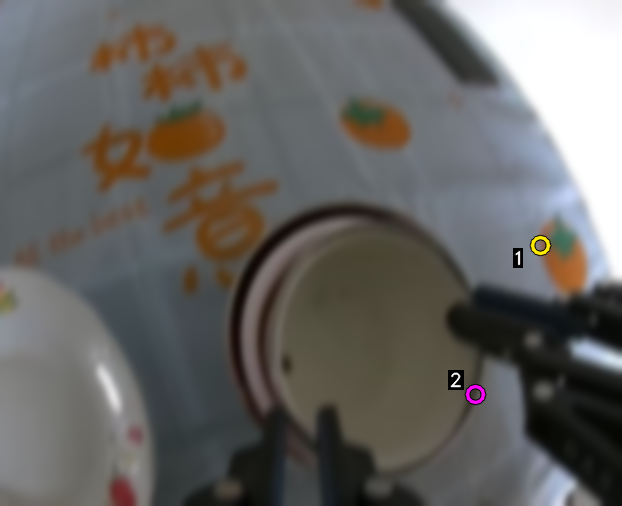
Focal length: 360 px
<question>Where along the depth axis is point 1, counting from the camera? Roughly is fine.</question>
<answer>29 centimeters</answer>
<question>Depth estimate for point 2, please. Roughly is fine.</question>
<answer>15 centimeters</answer>
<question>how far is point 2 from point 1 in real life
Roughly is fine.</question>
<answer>22 centimeters</answer>
